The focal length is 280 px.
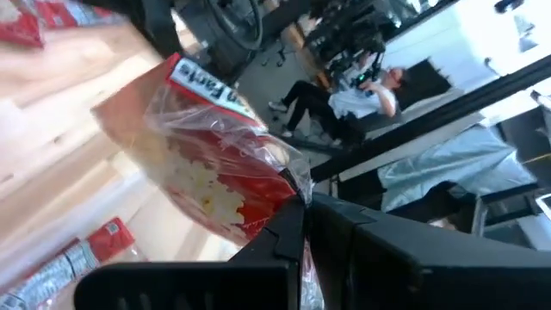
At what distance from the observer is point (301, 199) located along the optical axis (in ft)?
0.316

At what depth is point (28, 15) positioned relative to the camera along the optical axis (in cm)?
41.9

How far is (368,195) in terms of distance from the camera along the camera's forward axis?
321.8cm

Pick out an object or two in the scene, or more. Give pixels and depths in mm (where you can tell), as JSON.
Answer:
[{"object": "packet", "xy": [277, 185]}, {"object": "bag", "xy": [207, 164], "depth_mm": 128}]

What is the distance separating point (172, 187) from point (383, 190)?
3.266 metres

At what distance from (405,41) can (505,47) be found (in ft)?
3.585

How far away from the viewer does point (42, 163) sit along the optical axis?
1.199ft

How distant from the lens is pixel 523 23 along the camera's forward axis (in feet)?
9.629

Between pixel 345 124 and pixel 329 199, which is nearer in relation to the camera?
pixel 329 199

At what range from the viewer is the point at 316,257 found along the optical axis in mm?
81

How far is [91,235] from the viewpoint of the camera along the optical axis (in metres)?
0.374

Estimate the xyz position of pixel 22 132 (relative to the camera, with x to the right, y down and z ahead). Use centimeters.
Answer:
(-33.6, -3.4, 36.3)

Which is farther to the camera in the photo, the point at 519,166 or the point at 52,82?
the point at 519,166

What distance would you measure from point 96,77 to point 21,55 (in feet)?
0.337

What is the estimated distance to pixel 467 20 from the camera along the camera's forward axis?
9.678ft

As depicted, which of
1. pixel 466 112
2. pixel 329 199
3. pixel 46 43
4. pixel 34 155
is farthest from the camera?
pixel 466 112

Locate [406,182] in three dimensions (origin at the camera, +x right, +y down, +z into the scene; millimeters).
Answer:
(1431, 271, 3086)

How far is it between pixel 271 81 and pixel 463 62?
7.285 ft
